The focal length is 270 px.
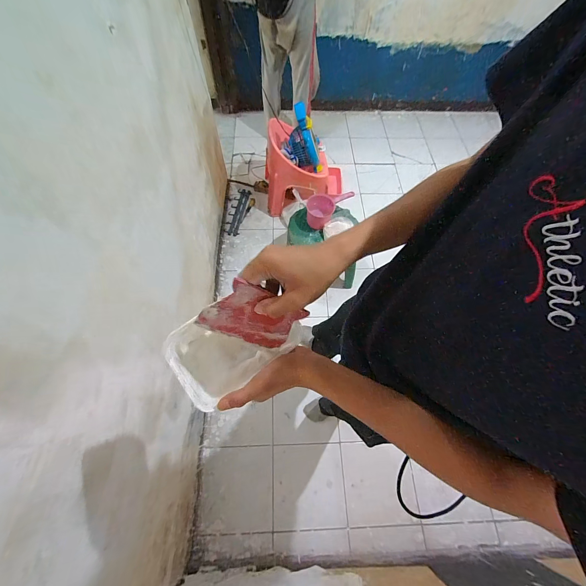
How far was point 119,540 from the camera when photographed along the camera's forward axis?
1.929 feet

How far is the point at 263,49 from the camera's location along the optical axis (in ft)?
5.128

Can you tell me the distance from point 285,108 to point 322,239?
4.569 feet

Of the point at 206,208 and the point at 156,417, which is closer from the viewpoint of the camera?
the point at 156,417

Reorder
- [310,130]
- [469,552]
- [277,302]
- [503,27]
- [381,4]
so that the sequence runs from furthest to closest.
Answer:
[503,27] → [381,4] → [310,130] → [469,552] → [277,302]

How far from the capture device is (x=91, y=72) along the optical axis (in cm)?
74.2

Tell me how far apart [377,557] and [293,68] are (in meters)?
2.337

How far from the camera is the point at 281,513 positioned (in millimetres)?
1055

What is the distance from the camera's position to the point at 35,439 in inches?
15.23

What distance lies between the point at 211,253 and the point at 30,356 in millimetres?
985

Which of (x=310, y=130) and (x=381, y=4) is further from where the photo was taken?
(x=381, y=4)

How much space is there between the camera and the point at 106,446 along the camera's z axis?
0.542 m

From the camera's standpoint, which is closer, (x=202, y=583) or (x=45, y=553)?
(x=45, y=553)

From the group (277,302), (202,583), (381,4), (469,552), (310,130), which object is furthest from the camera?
(381,4)

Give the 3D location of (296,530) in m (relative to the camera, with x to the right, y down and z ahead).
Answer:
(0.011, 0.905, 1.035)

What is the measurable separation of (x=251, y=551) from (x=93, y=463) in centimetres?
82.8

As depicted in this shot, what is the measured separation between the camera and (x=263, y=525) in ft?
3.395

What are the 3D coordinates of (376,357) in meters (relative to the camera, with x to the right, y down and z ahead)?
(0.119, 0.092, 0.384)

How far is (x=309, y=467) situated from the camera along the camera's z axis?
1.144m

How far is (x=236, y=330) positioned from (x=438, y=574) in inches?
45.64

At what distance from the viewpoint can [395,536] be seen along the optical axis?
103.0 cm

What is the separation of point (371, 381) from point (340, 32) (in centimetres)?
237.3

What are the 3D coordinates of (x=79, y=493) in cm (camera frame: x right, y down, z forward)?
(-36.3, 34.0, 46.1)
